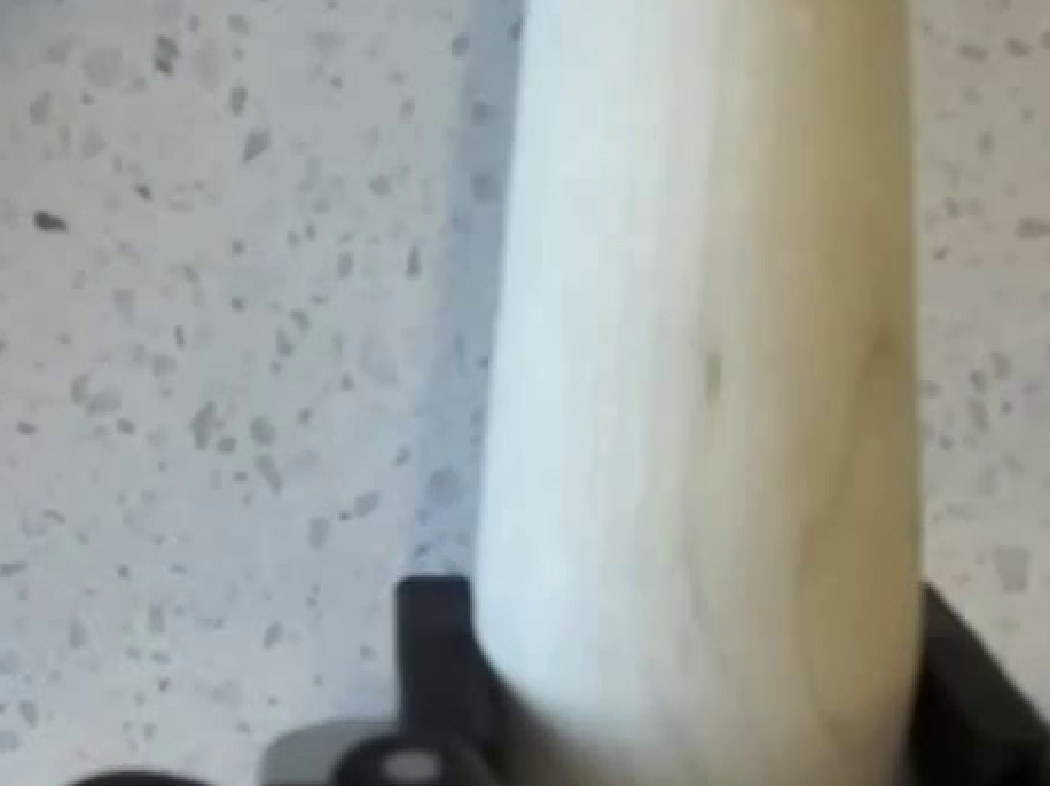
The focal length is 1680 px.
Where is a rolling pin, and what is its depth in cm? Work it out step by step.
Position in the image: (702, 493)
Edge pixels: (491, 378), (913, 378)
Size in the image = 913 - 491 = 422 px
Physical size ≈ 3.8 cm
Depth = focal length * physical size / size in the image = 1680 * 3.8 / 422 = 15.1 cm
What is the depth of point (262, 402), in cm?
19.9
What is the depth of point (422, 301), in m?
0.197
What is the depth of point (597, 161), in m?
0.155
